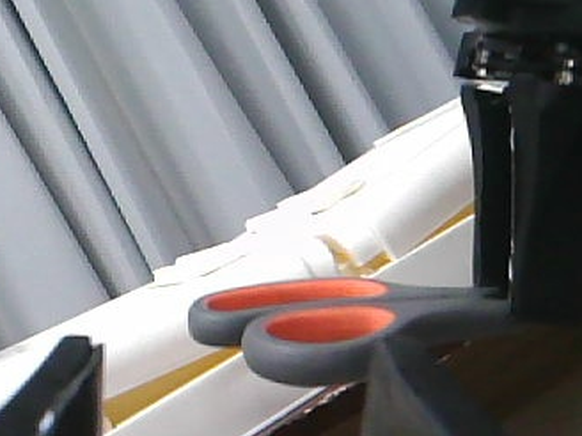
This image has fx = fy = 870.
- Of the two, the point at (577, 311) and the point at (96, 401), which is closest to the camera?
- the point at (96, 401)
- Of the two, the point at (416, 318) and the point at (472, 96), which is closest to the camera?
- the point at (416, 318)
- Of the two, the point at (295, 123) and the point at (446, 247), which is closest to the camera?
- the point at (446, 247)
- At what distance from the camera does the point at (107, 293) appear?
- around 33.6 inches
